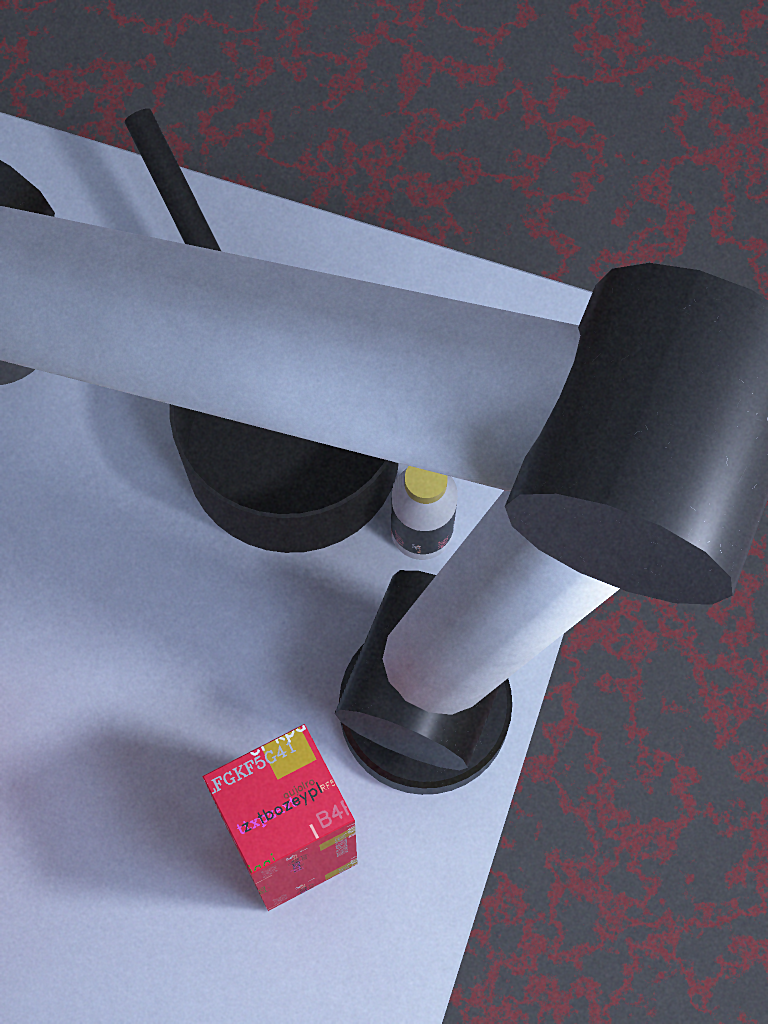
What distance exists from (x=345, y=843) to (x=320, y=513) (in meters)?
0.241

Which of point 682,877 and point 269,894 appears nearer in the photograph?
point 269,894

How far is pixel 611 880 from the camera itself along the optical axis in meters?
2.130

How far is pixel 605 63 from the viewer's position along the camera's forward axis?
2.435 m

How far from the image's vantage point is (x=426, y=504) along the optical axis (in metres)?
1.379

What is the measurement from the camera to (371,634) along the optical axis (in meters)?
1.307

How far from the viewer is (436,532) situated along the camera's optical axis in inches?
55.79

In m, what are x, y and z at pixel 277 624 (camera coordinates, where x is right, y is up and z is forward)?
(-0.079, -0.084, 1.462)

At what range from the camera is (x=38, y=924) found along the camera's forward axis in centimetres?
139.5

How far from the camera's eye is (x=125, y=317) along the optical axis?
87.6cm

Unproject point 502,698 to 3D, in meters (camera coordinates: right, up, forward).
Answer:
(0.085, -0.134, 1.411)

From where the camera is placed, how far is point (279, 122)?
2408 millimetres

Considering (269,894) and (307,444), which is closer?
(269,894)

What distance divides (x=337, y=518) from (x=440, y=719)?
21.3 centimetres

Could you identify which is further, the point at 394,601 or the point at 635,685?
the point at 635,685

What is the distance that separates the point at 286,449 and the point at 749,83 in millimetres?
1171

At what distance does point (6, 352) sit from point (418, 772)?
1.864ft
